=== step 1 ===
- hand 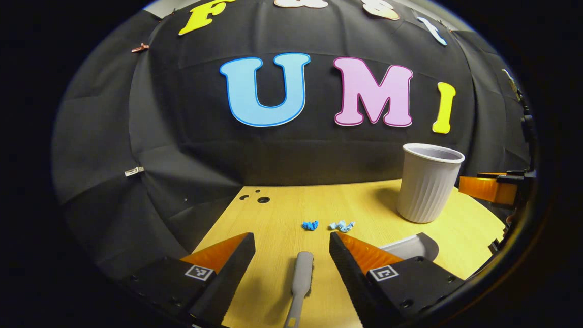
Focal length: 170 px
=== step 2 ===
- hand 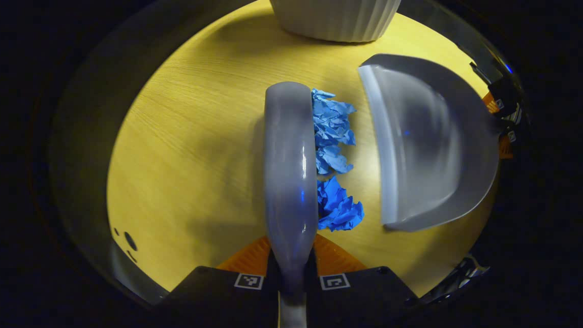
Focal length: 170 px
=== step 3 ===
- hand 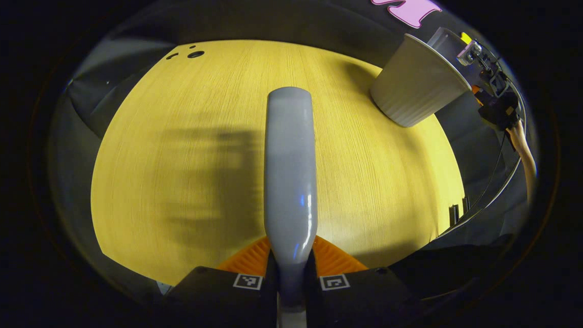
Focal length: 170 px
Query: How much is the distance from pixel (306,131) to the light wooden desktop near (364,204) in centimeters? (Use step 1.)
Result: ~38.3 cm.
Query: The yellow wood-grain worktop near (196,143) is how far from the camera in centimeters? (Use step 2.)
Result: ~16.2 cm.
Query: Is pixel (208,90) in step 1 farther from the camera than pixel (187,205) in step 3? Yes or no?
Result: Yes.
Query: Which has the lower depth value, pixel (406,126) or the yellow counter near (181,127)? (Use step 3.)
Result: The yellow counter near (181,127).
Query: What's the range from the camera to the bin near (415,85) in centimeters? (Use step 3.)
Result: ~23.5 cm.
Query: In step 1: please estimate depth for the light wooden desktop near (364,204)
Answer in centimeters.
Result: ~55.4 cm.
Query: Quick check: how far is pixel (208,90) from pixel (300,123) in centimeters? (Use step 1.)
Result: ~39.2 cm.
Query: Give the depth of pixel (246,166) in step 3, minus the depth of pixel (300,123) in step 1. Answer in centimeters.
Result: -33.9 cm.
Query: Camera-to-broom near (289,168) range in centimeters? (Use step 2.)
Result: ~10.9 cm.
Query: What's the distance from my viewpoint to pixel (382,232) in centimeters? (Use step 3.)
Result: ~25.1 cm.
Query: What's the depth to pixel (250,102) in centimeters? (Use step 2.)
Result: ~16.2 cm.
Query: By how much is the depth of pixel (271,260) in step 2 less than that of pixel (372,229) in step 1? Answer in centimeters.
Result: 32.1 cm.
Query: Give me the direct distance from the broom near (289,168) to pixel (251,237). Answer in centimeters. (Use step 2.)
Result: ~10.6 cm.
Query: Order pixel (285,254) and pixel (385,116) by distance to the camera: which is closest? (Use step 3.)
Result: Pixel (285,254).
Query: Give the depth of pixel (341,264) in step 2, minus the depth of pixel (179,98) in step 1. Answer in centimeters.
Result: -42.2 cm.
